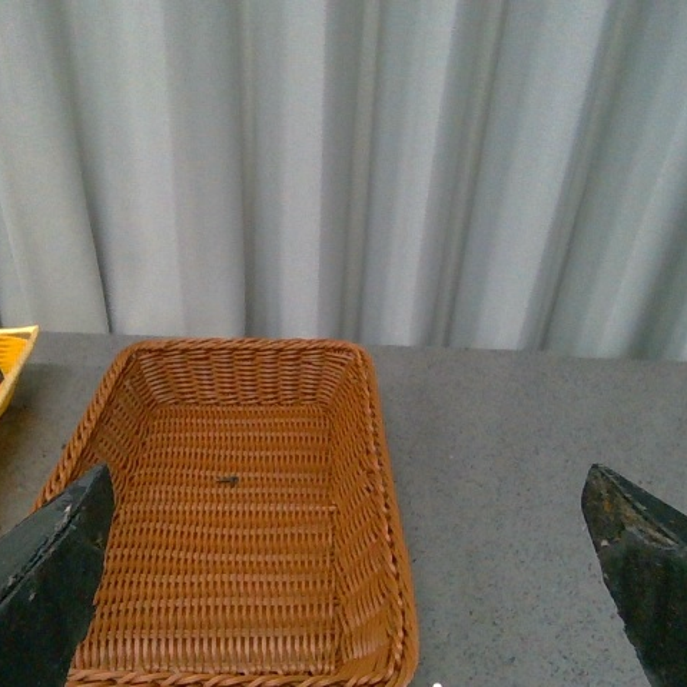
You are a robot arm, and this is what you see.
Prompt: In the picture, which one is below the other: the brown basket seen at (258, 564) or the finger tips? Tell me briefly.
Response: The brown basket seen at (258, 564) appears below the finger tips in the picture.

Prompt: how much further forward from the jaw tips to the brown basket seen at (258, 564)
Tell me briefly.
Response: Something like 19.7 cm.

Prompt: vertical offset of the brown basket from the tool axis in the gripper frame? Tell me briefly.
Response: Estimate: 26.3 cm down.

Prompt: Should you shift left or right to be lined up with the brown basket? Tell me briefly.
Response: The brown basket? left.

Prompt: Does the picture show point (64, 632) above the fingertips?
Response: No.

